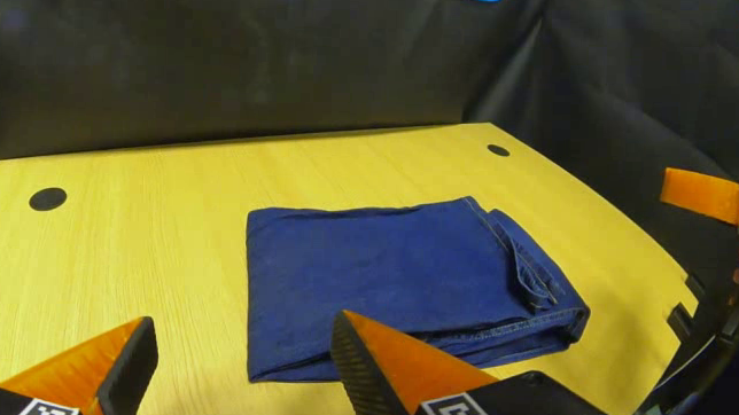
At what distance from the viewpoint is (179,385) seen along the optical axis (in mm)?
225

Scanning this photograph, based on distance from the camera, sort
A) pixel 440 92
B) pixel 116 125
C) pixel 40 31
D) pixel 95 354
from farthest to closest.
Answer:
pixel 440 92 > pixel 116 125 > pixel 40 31 > pixel 95 354

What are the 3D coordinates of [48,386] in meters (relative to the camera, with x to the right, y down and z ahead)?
(-0.079, 0.062, 0.060)

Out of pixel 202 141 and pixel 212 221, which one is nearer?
pixel 212 221

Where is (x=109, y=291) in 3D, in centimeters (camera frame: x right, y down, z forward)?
(-23.2, 9.9, 27.1)

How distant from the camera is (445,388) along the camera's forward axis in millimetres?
96

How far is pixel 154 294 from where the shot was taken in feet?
0.95

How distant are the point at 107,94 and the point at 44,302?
34.0 centimetres

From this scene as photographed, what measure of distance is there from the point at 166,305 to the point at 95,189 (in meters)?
0.24

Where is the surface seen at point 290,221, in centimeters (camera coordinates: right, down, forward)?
(-8.9, 1.9, 41.2)

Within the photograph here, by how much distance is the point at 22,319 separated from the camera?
205mm

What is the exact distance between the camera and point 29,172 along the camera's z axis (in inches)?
14.29

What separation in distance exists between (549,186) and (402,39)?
0.43 metres

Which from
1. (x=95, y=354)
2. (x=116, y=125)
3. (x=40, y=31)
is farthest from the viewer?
(x=116, y=125)

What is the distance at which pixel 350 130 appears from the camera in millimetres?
647

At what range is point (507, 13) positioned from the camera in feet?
2.12

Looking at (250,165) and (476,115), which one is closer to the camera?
(250,165)

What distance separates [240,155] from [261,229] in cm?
19.5

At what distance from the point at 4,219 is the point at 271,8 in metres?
0.49

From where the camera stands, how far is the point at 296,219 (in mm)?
418

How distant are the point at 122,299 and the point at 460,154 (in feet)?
2.04

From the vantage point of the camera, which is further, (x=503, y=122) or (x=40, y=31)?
(x=503, y=122)

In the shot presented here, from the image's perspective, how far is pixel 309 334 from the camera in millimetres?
287
